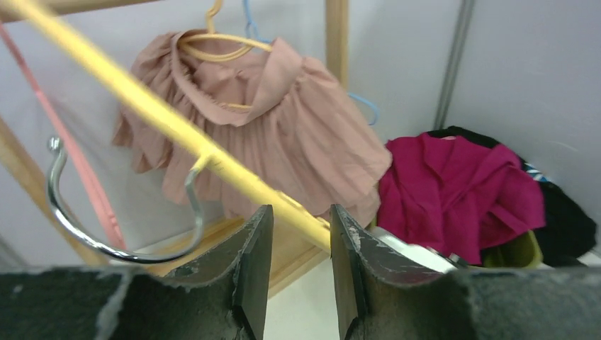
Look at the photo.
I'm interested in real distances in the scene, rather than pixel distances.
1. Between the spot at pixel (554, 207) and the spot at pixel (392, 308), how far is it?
approx. 924 millimetres
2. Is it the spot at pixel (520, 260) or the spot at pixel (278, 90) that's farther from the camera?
the spot at pixel (520, 260)
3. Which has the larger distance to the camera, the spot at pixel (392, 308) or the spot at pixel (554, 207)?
the spot at pixel (554, 207)
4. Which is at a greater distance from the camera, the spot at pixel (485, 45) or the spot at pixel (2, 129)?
the spot at pixel (485, 45)
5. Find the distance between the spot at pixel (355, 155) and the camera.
approx. 410 millimetres
